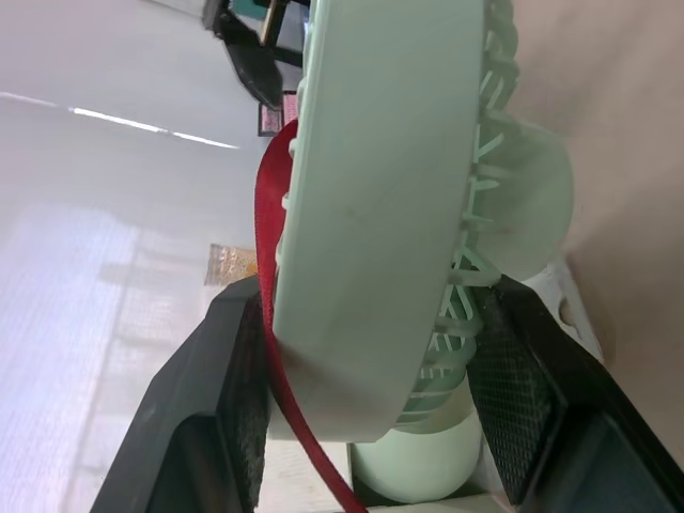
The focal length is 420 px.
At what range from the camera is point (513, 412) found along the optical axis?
68 millimetres

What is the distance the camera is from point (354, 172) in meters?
0.060

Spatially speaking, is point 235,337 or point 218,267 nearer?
point 235,337

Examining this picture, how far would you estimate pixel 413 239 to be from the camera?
2.44 inches

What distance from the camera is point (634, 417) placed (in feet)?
0.197

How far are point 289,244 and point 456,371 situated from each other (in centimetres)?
4.1

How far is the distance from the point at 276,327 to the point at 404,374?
0.076 feet

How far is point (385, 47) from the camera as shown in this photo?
2.37 inches

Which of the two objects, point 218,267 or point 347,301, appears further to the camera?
point 218,267

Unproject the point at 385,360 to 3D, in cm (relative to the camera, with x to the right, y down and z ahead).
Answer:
(0.7, 1.7, 6.9)

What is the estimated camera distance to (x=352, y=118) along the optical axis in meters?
0.060

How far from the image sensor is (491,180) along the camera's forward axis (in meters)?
0.066

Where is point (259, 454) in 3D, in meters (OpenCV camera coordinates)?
(-0.014, 0.033, 0.069)

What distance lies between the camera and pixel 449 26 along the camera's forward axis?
61mm

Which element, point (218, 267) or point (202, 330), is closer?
point (202, 330)

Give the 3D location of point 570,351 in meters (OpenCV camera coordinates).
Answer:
(0.035, 0.015, 0.064)

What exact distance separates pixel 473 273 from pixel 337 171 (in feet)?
0.095

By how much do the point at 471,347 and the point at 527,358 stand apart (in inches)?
0.57

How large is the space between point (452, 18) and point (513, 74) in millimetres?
16

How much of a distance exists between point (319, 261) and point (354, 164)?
0.59 inches

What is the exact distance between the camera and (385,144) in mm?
60
